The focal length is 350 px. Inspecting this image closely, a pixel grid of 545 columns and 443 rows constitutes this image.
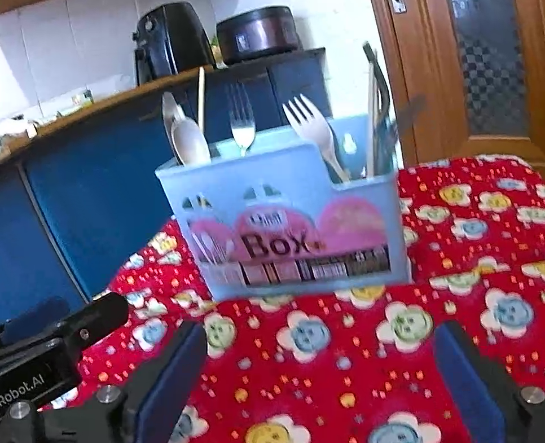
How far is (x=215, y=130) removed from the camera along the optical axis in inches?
36.99

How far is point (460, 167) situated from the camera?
0.410m

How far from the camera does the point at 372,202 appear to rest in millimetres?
234

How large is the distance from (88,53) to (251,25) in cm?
62.6

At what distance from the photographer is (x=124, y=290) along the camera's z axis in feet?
1.378

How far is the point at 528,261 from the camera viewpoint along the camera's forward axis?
230mm

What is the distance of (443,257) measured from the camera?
11.37 inches

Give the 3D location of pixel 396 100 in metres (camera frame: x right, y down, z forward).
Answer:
(0.499, -0.505, 1.302)

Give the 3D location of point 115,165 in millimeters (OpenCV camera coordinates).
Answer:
(-345, -123, 697)

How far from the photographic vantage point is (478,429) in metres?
0.064

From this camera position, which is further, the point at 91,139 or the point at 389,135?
the point at 91,139

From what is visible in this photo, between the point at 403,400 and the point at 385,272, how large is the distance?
11.0cm

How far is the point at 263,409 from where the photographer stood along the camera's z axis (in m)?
0.200

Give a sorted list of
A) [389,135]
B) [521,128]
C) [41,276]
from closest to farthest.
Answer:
[389,135] → [41,276] → [521,128]

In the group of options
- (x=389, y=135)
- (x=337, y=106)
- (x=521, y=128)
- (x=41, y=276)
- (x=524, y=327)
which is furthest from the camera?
(x=337, y=106)

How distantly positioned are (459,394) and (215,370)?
0.201 metres

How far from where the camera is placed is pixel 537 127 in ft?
3.329

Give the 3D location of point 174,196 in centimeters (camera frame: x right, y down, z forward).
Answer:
(-8.4, -2.1, 28.6)

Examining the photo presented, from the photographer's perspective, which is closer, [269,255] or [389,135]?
[389,135]

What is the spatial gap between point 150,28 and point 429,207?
1.038m

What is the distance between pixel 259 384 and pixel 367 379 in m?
0.074

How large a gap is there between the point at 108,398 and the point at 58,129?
658mm
